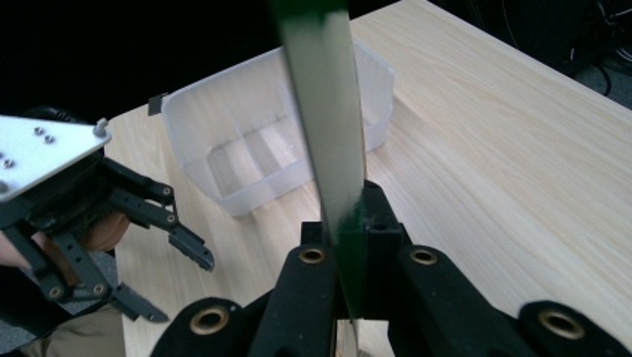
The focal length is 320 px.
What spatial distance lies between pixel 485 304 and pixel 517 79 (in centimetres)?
48.0

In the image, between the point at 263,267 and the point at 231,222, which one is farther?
the point at 231,222

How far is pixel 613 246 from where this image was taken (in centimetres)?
28.8

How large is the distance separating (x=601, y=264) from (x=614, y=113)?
0.676 ft

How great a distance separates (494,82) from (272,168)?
1.063 feet

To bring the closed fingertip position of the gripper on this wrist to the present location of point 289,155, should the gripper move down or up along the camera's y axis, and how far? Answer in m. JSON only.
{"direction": "up", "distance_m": 0.039}

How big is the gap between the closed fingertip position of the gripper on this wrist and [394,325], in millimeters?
46

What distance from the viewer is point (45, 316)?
49.9 centimetres

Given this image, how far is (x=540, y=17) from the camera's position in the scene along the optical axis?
3.898ft

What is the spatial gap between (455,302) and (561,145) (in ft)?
1.31

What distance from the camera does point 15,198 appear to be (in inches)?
7.56

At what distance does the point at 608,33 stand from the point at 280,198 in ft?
5.39

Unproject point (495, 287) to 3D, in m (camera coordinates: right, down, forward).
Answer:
(0.159, 0.095, 0.282)

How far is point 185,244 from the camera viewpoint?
23.4cm

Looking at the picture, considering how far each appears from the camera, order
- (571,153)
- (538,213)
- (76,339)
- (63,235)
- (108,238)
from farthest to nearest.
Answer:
1. (76,339)
2. (571,153)
3. (538,213)
4. (108,238)
5. (63,235)

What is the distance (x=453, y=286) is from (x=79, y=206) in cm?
24.5

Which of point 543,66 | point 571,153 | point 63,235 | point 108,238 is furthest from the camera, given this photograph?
point 543,66

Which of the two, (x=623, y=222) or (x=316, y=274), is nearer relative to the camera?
(x=316, y=274)

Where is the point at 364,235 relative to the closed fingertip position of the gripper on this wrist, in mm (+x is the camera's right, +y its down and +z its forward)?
(3, 5, -36)

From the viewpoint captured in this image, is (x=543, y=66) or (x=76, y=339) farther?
(x=543, y=66)

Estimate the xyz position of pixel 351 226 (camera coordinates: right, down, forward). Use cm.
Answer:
(0.9, 1.2, 8.0)

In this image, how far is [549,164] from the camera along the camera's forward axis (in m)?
0.35

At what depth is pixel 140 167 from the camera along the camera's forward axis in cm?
43.6

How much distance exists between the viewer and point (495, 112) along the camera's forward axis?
1.333 ft

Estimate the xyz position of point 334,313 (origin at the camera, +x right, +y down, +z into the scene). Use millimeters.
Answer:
(4, 24, 59)

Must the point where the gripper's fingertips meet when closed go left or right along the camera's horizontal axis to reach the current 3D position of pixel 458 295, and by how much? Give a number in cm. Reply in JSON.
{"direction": "right", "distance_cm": 1.7}

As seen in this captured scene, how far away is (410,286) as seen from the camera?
0.210 feet
